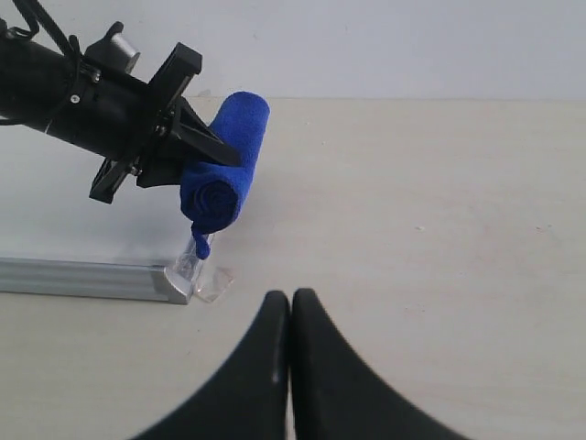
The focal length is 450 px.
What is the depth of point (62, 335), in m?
0.341
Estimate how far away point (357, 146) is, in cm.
55.9
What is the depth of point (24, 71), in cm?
28.3
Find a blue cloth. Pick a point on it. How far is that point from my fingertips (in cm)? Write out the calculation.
Where the fingertips would meet: pixel (289, 321), depth ≈ 12.0 cm
Blue cloth: pixel (214, 190), depth ≈ 33.0 cm
Forward = object depth − fingertip depth = 33.0 − 12.0 = 21.0 cm
Right of the fingertips ≈ -5.6 cm
Down from the fingertips ≈ -4.0 cm
Distance = √(forward² + right² + down²) = √(21.0² + (-5.6)² + (-4.0)²) = 22.1 cm
